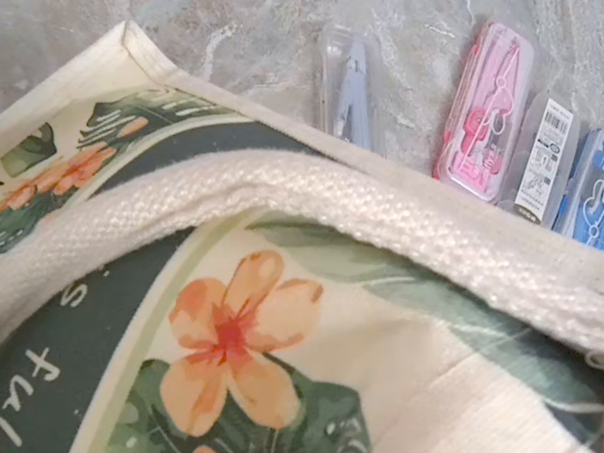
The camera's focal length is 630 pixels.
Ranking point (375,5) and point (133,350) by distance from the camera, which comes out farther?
point (375,5)
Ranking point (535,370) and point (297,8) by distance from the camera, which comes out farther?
point (297,8)
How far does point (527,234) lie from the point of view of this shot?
approx. 11.5 centimeters
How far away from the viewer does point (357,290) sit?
approx. 11.8 centimeters
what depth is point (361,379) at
approx. 10.6 centimeters
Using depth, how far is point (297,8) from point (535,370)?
approx. 40.4 centimeters
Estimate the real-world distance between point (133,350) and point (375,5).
approx. 41.3 centimeters
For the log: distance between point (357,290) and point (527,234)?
approx. 3.2 centimeters
